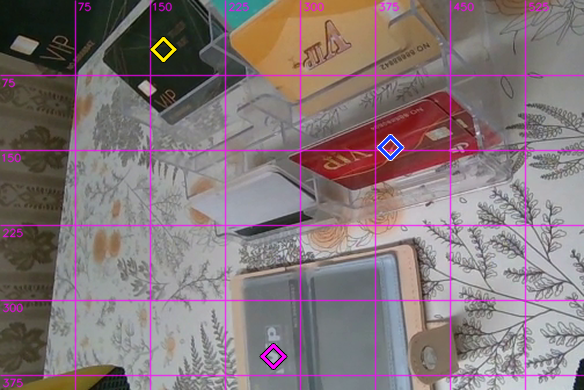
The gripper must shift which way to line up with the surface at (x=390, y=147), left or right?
I'd say right.
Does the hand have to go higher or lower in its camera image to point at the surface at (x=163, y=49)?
That's a move up.
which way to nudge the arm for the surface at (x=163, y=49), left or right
Left, I think.
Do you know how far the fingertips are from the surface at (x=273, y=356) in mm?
About 214 mm from the surface at (x=273, y=356).
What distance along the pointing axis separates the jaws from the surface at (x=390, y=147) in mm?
Roughly 143 mm ahead of the tips.
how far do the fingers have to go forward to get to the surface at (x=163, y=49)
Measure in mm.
About 189 mm, forward only.
